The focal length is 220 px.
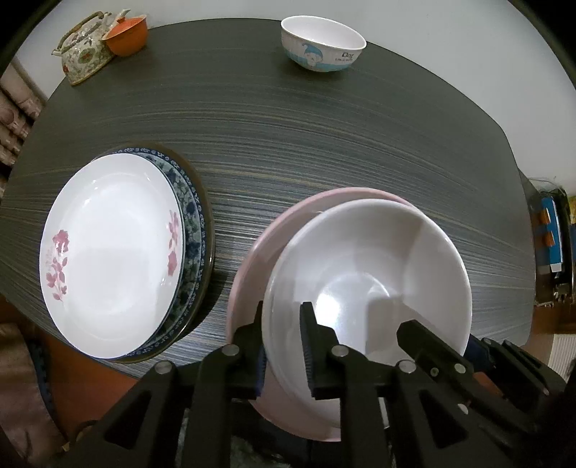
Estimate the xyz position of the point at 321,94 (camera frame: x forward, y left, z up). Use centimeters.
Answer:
(20.8, -4.4, 17.7)

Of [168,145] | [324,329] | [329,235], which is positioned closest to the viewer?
[324,329]

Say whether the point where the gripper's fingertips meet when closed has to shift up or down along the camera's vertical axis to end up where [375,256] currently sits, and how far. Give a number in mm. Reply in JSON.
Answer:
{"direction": "up", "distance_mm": 29}

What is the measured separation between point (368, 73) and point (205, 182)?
0.277 metres

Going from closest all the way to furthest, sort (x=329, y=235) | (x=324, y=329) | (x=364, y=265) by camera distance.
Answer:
1. (x=324, y=329)
2. (x=329, y=235)
3. (x=364, y=265)

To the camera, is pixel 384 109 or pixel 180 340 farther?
pixel 384 109

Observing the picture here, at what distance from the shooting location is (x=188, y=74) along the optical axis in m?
0.193

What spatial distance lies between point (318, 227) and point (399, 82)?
320 millimetres

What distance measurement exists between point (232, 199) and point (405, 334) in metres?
0.165

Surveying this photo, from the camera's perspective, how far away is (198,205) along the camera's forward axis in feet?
0.458

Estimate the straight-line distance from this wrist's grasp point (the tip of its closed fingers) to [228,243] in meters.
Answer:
0.071

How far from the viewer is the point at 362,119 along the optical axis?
0.686ft

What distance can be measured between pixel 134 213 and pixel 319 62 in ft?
0.767

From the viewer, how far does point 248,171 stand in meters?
0.183

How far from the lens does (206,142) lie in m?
0.182

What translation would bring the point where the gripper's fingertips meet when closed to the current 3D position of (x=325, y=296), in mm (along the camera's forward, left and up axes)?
(12, -28, 3)

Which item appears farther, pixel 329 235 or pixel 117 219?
pixel 117 219

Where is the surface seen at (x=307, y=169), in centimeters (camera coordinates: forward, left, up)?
(19.0, -2.2, 7.1)

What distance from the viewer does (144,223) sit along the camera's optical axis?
0.147 meters

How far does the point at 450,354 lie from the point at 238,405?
0.537 ft

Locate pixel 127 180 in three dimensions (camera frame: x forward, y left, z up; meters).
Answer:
(0.139, 0.125, 0.054)

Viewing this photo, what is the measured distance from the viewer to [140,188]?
0.140m

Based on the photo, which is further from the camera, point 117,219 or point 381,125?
point 381,125

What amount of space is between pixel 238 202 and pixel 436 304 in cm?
17.0

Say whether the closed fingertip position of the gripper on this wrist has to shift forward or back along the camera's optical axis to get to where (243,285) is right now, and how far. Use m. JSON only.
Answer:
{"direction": "back", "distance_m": 0.023}

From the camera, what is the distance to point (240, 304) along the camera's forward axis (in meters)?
0.107

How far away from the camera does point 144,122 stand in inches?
6.99
